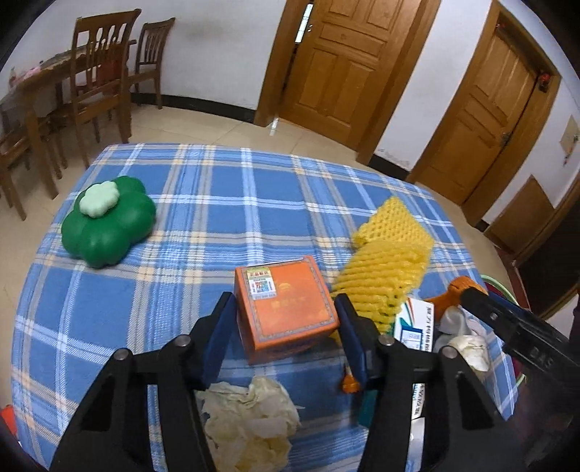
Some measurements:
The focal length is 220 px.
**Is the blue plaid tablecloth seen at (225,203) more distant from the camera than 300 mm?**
No.

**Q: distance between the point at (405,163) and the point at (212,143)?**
1466 mm.

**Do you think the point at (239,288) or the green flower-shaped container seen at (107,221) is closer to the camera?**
The point at (239,288).

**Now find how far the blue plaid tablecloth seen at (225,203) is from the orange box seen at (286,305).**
138 mm.

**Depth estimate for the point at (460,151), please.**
1464 mm.

